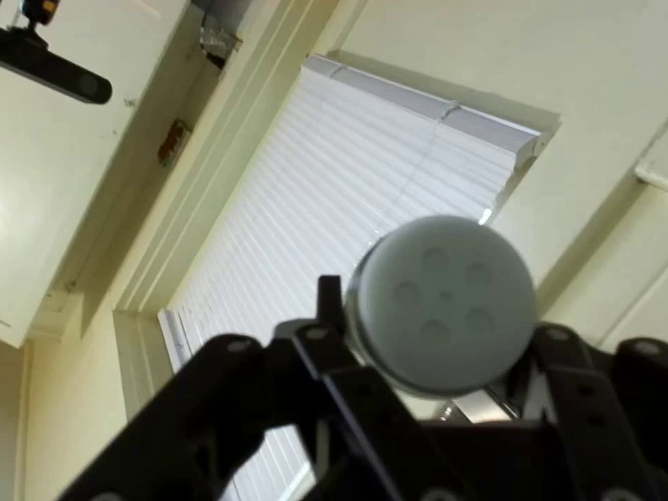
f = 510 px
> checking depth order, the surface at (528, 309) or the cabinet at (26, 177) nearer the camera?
surface at (528, 309)
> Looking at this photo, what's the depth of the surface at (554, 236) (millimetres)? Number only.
461
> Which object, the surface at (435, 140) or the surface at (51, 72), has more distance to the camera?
surface at (435, 140)
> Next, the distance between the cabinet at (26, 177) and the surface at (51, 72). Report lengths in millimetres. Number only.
941
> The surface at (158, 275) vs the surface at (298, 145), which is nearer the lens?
surface at (298, 145)
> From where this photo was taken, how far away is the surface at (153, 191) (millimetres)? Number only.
1404
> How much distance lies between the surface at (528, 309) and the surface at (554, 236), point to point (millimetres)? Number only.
368
